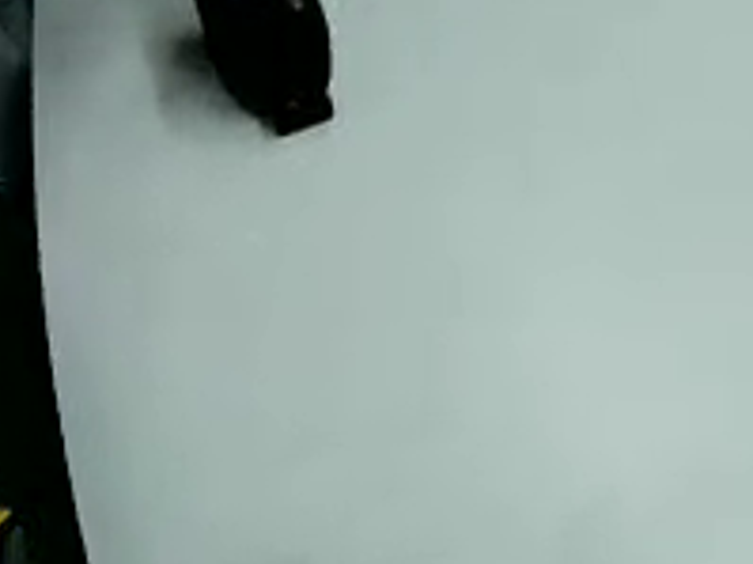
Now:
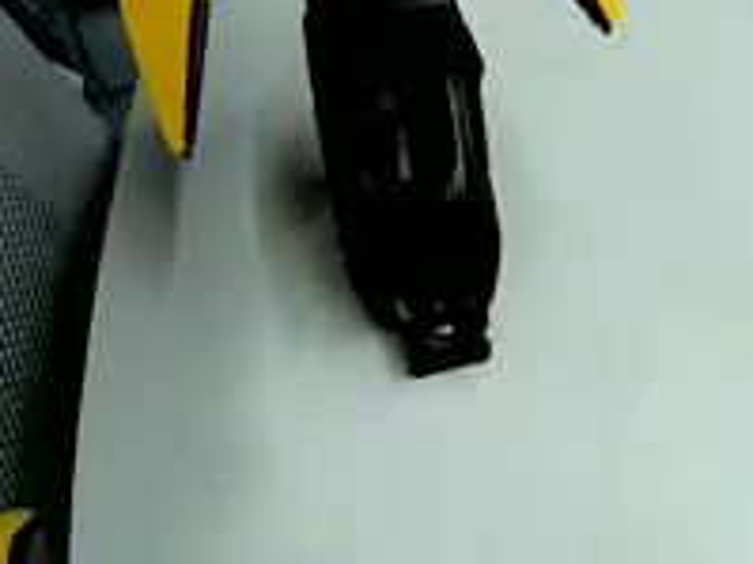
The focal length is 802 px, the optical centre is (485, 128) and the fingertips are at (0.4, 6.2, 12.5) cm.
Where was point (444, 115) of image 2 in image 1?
out of view
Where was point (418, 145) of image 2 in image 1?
out of view
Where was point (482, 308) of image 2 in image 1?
[323, 89]
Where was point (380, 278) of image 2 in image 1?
[248, 71]
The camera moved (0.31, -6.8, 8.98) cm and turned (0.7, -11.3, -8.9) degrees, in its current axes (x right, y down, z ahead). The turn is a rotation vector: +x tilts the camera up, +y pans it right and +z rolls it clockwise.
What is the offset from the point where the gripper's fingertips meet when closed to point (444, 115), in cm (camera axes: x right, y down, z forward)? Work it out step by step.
Match in image 1: out of view, so can't triangulate
Depth ≈ 21.0 cm
Right of the camera = (x - centre x) * depth / focal length = (444 - 485) * 21.0 / 802 = -1.1 cm
Down from the camera = (y - centre y) * depth / focal length = (115 - 128) * 21.0 / 802 = -0.3 cm
From the fingertips = (right, down, depth) - fingertips = (-1.1, -0.3, 21.0) - (0.4, 6.2, 12.5) = (-1.5, -6.5, 8.5) cm
Between the fingers? no
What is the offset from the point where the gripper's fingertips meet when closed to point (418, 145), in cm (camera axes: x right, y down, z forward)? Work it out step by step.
Match in image 1: out of view, so can't triangulate
Depth ≈ 20.9 cm
Right of the camera = (x - centre x) * depth / focal length = (418 - 485) * 20.9 / 802 = -1.7 cm
Down from the camera = (y - centre y) * depth / focal length = (145 - 128) * 20.9 / 802 = 0.4 cm
From the fingertips = (right, down, depth) - fingertips = (-1.7, 0.4, 20.9) - (0.4, 6.2, 12.5) = (-2.1, -5.8, 8.4) cm
Between the fingers? no
